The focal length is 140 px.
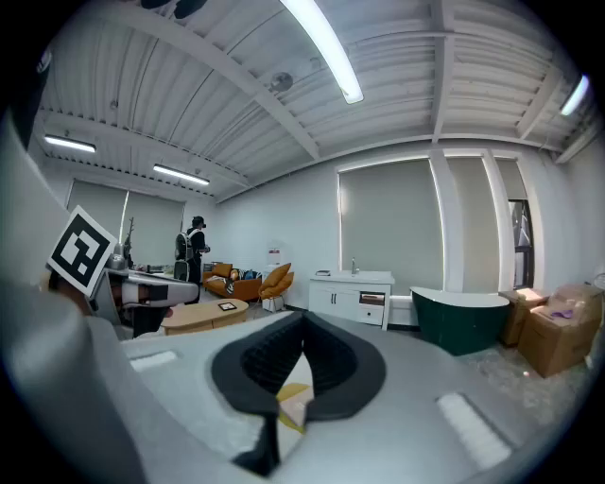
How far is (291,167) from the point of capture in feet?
8.318

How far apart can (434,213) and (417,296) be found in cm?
123.4

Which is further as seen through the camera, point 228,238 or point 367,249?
point 228,238

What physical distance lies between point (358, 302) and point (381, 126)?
94.29 inches

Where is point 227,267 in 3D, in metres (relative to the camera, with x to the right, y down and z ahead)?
(-2.066, 0.590, 3.516)

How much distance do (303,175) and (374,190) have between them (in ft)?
4.428

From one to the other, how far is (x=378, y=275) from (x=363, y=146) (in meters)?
1.913

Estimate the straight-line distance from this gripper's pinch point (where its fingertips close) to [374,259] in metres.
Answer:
2.136

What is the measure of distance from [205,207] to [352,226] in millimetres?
4558

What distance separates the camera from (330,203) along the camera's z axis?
7.604ft

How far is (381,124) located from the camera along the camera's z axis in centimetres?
152.9

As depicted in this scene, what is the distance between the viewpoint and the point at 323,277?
1.691 m

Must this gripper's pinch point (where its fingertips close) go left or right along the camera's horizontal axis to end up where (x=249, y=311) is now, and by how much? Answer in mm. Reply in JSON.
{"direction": "left", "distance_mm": 997}

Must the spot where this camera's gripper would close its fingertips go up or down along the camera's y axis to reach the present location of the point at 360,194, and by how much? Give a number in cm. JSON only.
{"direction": "up", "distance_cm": 86.4}

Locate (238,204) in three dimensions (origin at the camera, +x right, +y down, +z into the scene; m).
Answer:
(-1.840, -1.117, 3.687)

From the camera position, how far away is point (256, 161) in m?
2.527

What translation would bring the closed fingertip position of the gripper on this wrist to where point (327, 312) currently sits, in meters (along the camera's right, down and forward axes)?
(0.283, 0.777, 1.547)

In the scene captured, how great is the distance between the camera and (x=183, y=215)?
11.630 feet

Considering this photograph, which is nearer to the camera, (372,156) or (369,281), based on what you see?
(369,281)

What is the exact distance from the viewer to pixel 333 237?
225.7 centimetres

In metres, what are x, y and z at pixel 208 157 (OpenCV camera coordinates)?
(-1.891, -1.715, 2.235)

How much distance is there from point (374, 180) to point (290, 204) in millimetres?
1567

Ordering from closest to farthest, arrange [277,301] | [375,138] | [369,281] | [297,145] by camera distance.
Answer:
[369,281], [375,138], [297,145], [277,301]

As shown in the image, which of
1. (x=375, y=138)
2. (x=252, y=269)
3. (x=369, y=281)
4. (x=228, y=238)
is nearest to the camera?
(x=369, y=281)

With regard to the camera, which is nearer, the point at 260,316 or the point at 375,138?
the point at 375,138

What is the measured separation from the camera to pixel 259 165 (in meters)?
2.694

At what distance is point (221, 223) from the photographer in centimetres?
408.6
